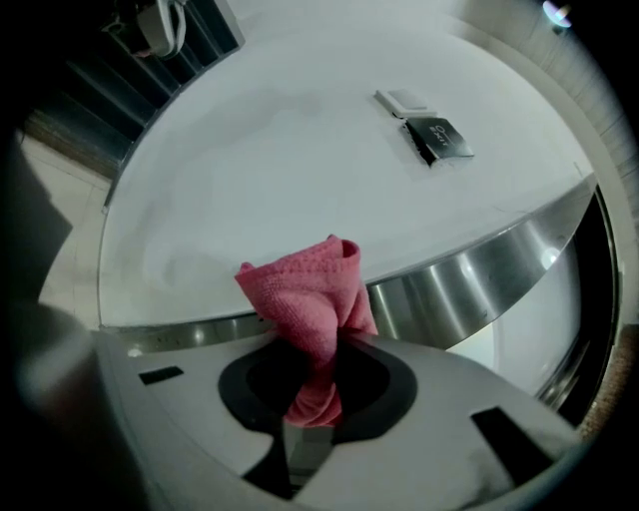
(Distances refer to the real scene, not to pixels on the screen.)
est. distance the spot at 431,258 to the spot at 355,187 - 11 centimetres
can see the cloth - yes
